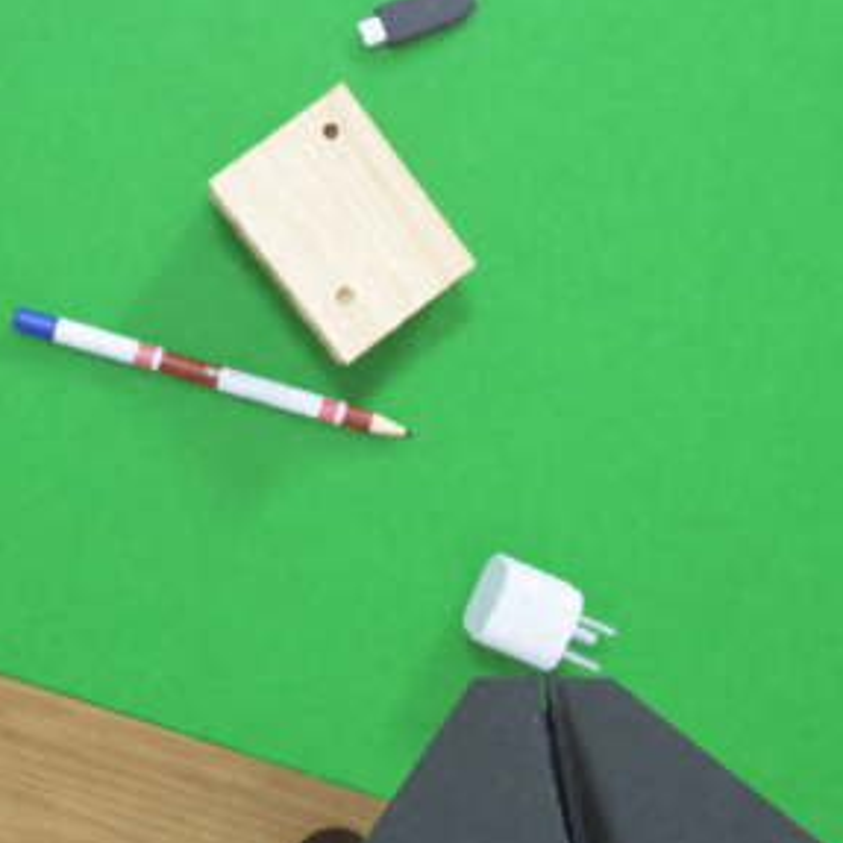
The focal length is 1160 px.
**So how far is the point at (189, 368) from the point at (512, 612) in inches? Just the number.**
5

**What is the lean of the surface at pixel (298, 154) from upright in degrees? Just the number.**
90

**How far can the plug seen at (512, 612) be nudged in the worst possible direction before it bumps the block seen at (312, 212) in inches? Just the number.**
3

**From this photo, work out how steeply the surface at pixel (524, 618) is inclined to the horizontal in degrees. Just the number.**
0

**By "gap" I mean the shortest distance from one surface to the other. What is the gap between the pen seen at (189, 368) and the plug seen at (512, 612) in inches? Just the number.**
2

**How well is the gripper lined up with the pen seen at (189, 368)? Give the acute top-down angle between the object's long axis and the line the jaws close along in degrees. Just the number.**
17

